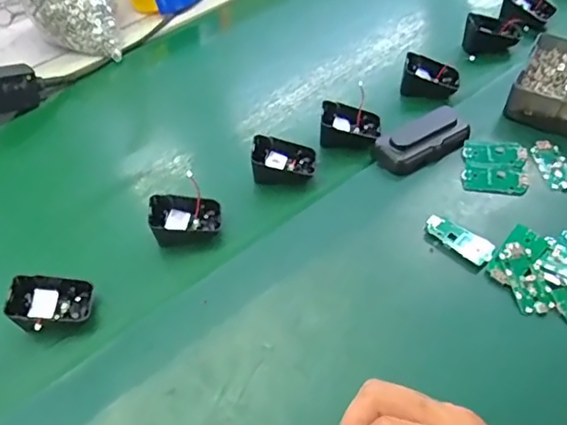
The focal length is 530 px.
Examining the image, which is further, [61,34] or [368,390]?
[61,34]

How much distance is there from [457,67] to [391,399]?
1.626 ft

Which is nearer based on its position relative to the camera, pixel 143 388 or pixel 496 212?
pixel 143 388

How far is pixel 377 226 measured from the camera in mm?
530

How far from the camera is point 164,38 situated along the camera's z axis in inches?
32.12

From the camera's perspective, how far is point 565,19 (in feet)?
2.606

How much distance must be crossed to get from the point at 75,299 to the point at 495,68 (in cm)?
55.9

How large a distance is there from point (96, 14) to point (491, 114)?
0.551 meters

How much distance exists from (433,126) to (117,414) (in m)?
0.411

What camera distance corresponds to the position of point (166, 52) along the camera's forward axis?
84.6 centimetres

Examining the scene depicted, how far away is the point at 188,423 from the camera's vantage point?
409 mm

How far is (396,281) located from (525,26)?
44.3 cm

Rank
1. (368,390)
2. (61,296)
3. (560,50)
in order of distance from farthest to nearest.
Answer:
(560,50)
(61,296)
(368,390)

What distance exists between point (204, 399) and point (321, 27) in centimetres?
59.9

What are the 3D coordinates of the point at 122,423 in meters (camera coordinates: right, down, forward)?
(-0.125, 0.164, 0.410)

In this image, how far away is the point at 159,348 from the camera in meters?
0.446

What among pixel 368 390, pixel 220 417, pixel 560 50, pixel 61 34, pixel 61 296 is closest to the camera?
pixel 368 390

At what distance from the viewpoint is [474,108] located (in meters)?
0.671

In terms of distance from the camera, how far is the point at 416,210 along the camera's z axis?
53.8 cm

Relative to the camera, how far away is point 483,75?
0.659m

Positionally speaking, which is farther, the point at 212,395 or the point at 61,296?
the point at 61,296

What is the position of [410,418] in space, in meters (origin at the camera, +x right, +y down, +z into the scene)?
(0.063, 0.102, 0.264)

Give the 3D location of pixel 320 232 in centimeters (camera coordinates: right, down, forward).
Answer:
(3.7, 1.9, 52.8)
